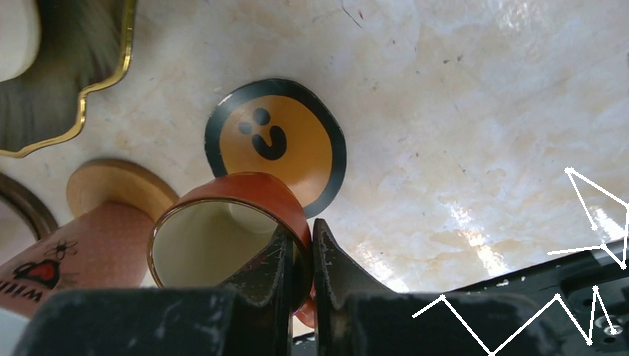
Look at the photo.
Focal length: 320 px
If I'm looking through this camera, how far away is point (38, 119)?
Roughly 160 mm from the viewpoint.
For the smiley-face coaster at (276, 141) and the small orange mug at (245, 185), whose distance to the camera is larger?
The smiley-face coaster is deeper.
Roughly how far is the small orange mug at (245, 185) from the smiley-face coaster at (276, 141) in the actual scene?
Around 56 mm.
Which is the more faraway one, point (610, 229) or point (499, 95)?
I'd go with point (610, 229).
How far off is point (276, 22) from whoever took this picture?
That's 146 mm.
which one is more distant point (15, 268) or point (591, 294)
Point (591, 294) is the more distant one.
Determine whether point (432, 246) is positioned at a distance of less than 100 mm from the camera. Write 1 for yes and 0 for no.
0
